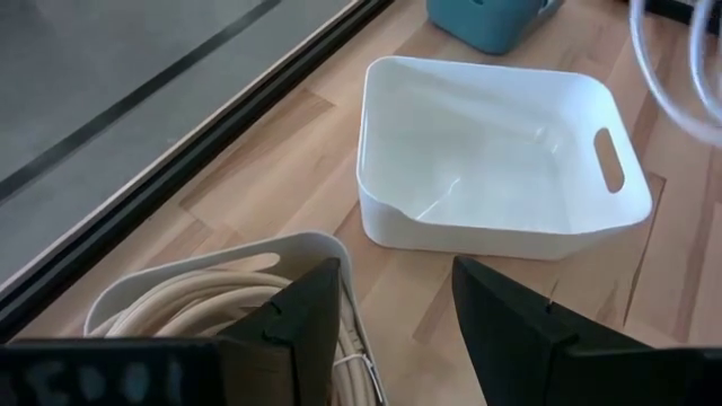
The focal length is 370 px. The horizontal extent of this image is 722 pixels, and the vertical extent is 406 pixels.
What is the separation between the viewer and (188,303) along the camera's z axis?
177mm

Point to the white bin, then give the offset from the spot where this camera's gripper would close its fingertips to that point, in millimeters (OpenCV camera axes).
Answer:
(495,158), offset (114, -65, 234)

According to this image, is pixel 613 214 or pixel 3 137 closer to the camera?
pixel 613 214

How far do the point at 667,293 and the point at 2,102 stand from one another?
2184 mm

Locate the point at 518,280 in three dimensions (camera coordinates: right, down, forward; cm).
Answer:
(12.2, 5.8, 28.8)

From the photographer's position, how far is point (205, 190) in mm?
316

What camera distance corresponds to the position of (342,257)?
21.1 cm

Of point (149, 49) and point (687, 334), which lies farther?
point (149, 49)

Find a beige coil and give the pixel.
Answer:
(203, 299)

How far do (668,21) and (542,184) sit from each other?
0.36m

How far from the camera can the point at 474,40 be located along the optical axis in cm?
41.5

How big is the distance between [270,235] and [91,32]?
2139mm

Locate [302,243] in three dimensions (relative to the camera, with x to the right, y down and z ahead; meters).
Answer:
(-0.036, 0.021, 0.213)

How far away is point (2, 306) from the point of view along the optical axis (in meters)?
0.25

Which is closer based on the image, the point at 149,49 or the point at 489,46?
the point at 489,46

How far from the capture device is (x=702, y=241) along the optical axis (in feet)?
1.03

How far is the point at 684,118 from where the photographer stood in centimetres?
38.8

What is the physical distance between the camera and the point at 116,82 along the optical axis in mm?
1605

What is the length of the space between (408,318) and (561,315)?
211 millimetres
